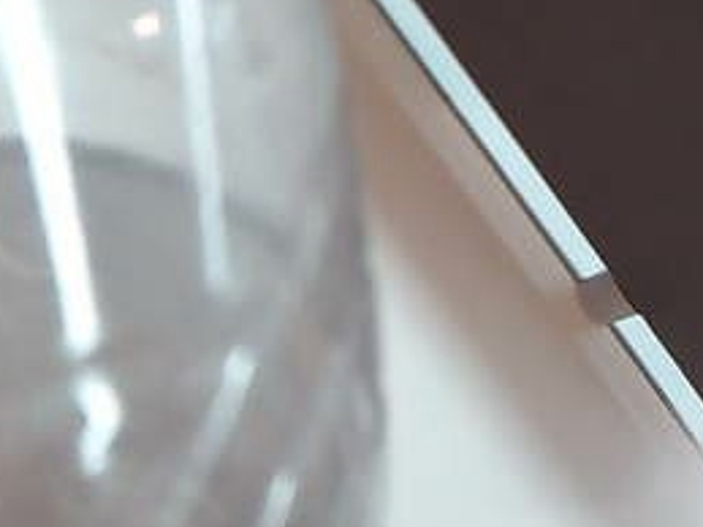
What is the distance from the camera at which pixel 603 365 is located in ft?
1.892

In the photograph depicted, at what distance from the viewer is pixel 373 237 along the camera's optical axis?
487 millimetres

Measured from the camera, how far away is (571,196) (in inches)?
21.54

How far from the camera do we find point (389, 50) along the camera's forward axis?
551 millimetres

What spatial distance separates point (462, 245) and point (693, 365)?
12.0 centimetres

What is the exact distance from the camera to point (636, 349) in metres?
0.606

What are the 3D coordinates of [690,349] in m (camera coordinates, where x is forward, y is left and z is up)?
(0.562, -0.145, -0.037)

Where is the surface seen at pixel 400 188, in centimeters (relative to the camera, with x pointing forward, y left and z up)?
(51.4, -2.0, 3.1)

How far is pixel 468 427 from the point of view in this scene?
48.4cm

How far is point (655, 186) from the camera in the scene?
1.722 feet

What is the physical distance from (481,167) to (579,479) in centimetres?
14.3

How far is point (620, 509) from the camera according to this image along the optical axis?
54.0 cm

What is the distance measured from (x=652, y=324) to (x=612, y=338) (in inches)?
1.19

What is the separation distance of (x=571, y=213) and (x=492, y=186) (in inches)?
1.48

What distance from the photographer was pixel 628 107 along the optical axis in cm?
51.1

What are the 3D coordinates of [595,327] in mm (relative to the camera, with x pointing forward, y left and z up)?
(586, -110, -29)
